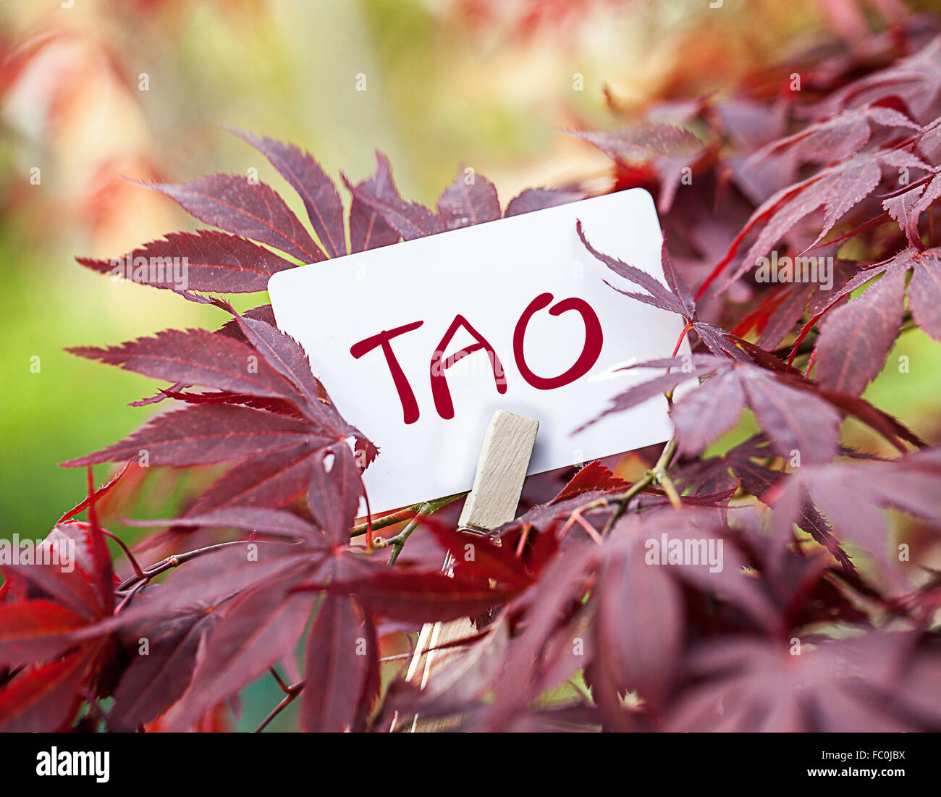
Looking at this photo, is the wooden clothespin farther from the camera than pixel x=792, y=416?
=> yes
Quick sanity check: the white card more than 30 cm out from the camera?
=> no
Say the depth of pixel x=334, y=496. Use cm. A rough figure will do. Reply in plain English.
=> Somewhere near 14 cm.
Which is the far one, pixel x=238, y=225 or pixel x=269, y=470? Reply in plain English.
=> Probably pixel x=238, y=225.
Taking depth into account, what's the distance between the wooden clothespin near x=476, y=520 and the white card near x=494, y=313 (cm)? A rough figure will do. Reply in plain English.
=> Just about 5 cm.
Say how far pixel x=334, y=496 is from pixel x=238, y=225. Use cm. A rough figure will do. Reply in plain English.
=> Close to 7 cm.
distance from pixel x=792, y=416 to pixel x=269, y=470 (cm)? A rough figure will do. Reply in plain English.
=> About 9 cm.
